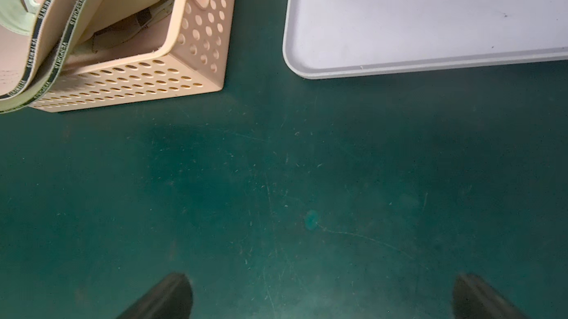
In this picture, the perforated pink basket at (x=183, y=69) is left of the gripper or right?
left

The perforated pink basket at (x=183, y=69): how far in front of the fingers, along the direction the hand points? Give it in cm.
about 18.9 centimeters

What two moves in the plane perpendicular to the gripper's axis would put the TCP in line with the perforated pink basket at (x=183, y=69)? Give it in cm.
12.5 centimeters left / 2.4 centimeters up

